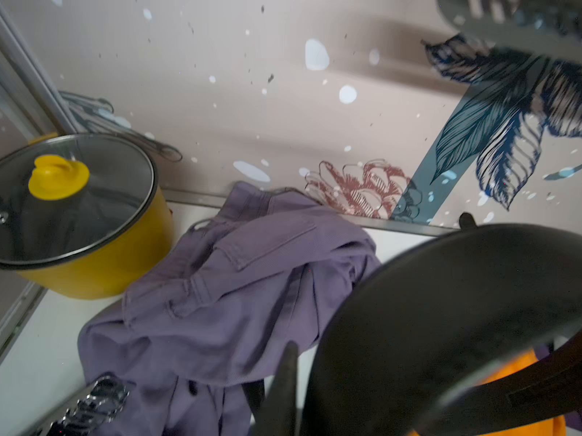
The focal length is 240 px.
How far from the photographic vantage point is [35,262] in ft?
0.79

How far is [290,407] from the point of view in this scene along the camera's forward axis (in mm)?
67

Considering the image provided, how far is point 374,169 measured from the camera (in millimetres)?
408

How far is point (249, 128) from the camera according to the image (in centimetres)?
36.8

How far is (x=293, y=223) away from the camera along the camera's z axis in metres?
0.30

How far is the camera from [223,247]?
256mm

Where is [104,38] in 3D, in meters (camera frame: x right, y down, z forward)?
(-0.210, -0.191, 0.294)

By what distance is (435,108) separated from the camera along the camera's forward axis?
1.050 ft

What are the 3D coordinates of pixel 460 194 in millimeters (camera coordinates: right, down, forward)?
(319, -41, 435)

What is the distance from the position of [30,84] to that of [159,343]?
33.4 centimetres

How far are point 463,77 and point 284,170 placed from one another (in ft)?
0.92

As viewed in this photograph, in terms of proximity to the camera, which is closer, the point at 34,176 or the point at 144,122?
the point at 34,176

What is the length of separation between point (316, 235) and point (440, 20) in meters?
0.26

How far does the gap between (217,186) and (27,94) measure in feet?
0.81

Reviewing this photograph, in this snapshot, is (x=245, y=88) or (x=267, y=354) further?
(x=245, y=88)

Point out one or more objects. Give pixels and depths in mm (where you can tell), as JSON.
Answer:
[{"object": "black belt", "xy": [474, 302]}, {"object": "lilac trousers", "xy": [228, 302], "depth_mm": 255}]

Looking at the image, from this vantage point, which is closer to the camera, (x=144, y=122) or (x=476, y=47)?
(x=476, y=47)

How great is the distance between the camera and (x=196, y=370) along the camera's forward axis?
0.24 metres
